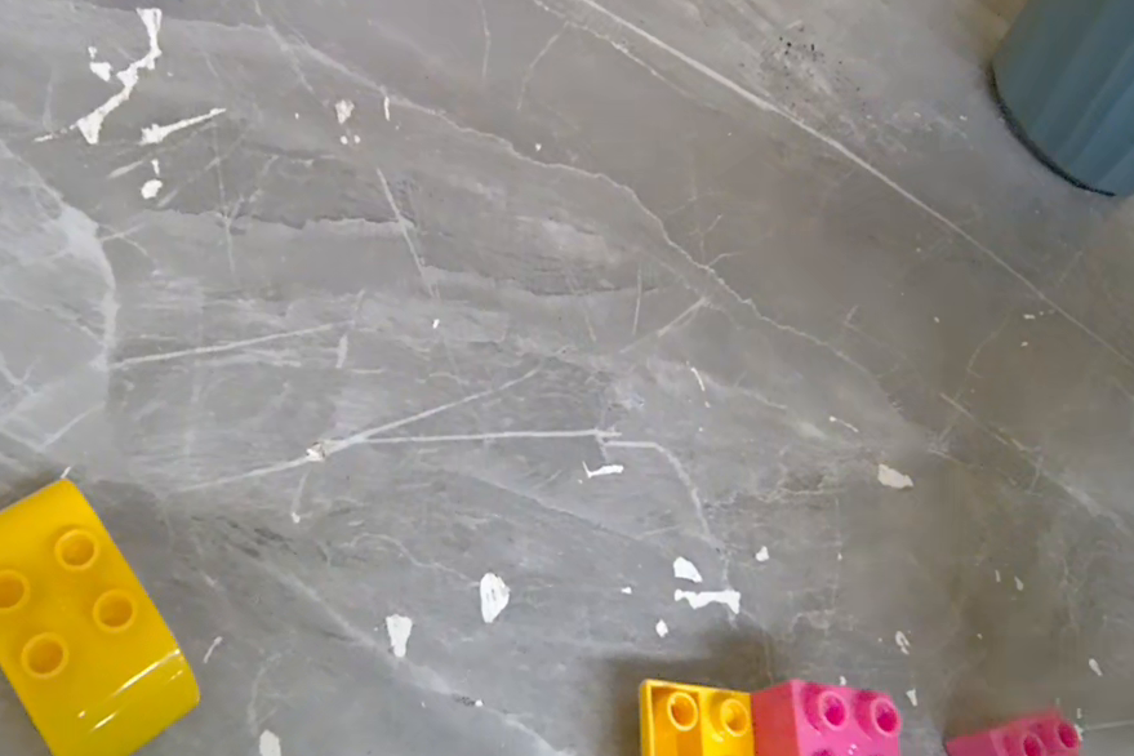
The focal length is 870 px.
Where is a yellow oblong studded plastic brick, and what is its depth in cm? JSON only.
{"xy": [87, 650], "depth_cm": 19.1}
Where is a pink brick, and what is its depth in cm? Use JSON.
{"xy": [826, 732], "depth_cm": 21.9}
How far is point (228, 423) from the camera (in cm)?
24.4
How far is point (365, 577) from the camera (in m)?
0.238
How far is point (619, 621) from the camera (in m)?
0.258
